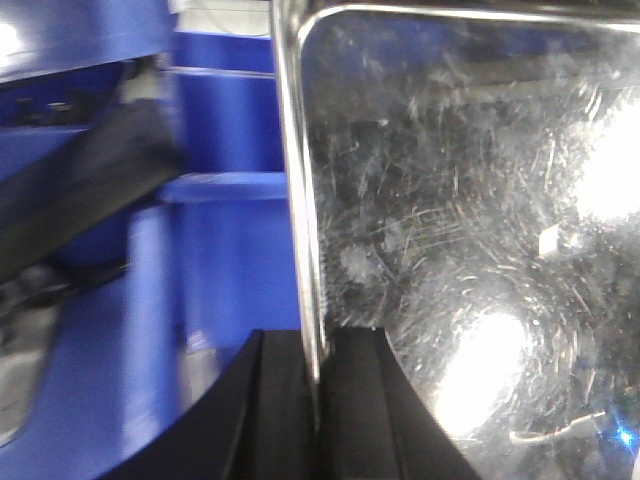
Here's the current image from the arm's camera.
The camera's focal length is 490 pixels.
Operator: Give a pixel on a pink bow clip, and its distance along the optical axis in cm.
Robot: no pink bow clip visible
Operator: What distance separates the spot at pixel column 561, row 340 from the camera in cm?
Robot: 17.5 cm
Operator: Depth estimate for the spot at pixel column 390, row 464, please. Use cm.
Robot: 7.1 cm
